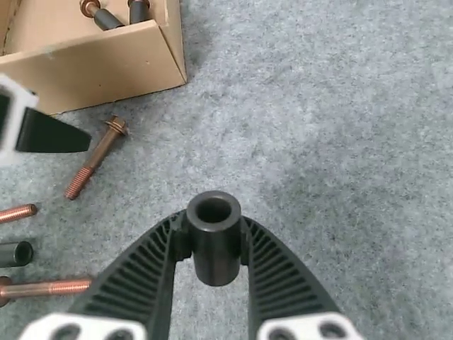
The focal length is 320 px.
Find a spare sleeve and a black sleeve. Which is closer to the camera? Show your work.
Spare sleeve: at (15, 253), depth ≈ 22.6 cm
Black sleeve: at (212, 258), depth ≈ 12.0 cm
Compare the depths: 12.0 < 22.6
Answer: black sleeve
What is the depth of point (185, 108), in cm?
27.1
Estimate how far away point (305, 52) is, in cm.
27.6
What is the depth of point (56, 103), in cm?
27.6
